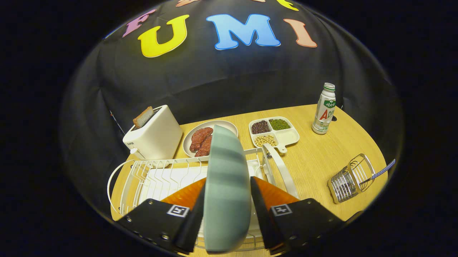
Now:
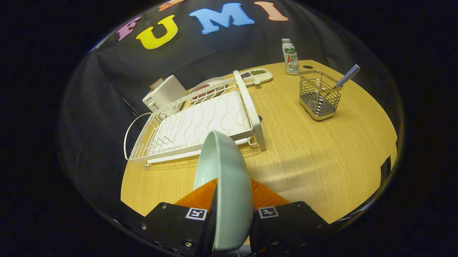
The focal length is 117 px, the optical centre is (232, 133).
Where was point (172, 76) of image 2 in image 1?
[166, 107]
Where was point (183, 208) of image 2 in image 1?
on the gripper
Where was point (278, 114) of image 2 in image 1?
hidden
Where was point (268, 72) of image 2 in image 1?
[292, 129]
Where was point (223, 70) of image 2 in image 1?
[232, 106]
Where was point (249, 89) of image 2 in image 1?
[269, 153]
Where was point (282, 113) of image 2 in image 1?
hidden
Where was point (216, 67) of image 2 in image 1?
[223, 101]
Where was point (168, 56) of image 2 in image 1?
[167, 73]
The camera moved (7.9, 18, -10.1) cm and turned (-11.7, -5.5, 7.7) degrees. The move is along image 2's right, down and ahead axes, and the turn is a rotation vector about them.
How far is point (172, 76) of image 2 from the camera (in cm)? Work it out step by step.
In image 1: (166, 107)
Lens distortion: too large to triangulate
Estimated depth ≈ 46.9 cm
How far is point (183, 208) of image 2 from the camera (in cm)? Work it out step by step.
In image 1: it moves with the camera, so can't triangulate
Estimated depth ≈ 6.2 cm
